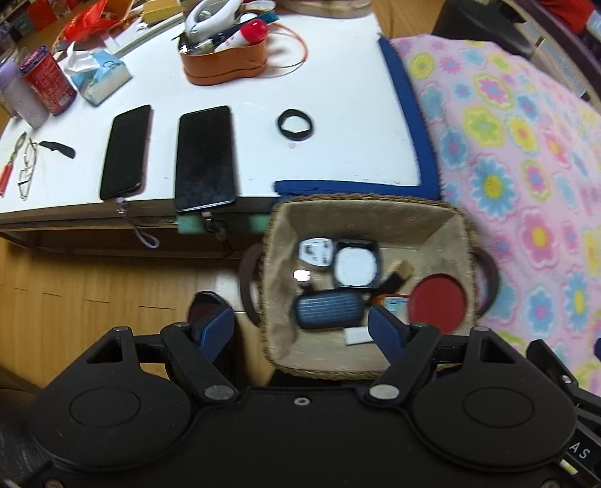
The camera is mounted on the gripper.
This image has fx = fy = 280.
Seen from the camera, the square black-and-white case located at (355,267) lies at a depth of 353 mm.
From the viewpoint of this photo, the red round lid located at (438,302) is 291 mm away.
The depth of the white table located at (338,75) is 392 mm.
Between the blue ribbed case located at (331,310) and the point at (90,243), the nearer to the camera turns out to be the blue ribbed case located at (331,310).
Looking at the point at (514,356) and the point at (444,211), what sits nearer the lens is the point at (514,356).
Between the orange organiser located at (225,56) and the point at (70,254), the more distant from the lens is the point at (70,254).
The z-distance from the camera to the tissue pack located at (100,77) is 329 mm.
